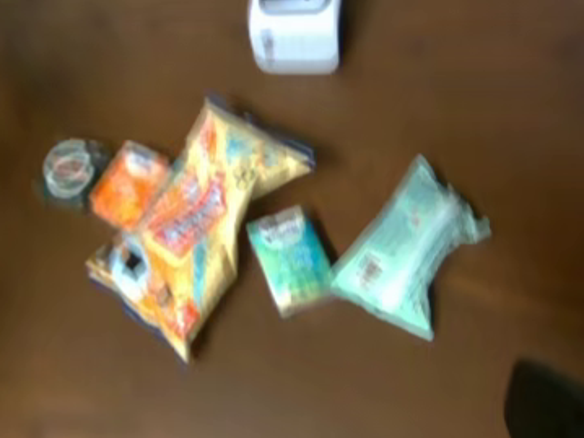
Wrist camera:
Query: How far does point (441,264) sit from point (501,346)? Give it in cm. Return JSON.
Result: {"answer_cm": 7.5}
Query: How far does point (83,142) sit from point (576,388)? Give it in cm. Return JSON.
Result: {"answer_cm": 53.5}
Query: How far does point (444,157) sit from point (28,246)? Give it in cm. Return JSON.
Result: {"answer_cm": 41.8}
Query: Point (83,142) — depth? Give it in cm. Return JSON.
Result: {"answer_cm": 53.7}
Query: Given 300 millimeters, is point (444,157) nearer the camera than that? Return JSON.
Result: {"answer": false}
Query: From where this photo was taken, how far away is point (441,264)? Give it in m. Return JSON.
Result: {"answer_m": 0.446}
